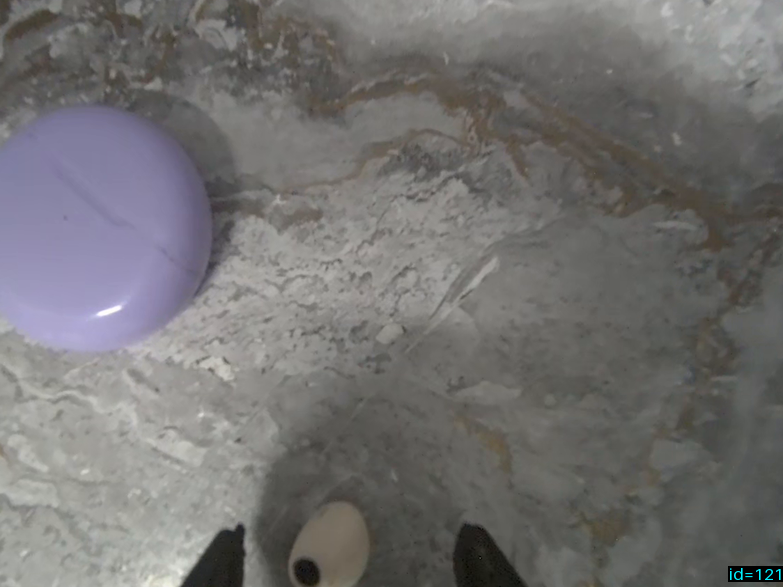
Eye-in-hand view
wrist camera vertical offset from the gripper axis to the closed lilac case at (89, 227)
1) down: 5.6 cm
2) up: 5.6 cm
2
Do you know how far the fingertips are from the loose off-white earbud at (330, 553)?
0.5 cm
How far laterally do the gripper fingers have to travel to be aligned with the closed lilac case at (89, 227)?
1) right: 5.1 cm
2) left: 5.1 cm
2
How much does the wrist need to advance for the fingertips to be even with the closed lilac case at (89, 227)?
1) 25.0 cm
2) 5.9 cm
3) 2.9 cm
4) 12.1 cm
3
